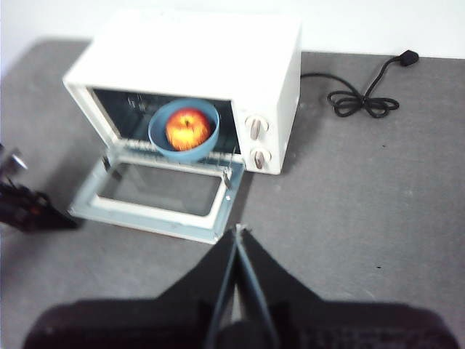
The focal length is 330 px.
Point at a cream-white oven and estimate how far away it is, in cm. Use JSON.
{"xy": [152, 58], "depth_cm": 54.0}
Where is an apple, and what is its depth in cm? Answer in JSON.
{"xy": [187, 130], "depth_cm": 52.9}
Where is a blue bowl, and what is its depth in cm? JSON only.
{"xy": [157, 125], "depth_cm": 55.2}
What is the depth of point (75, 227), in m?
0.61
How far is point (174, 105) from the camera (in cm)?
54.4
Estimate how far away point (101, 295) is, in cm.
53.5
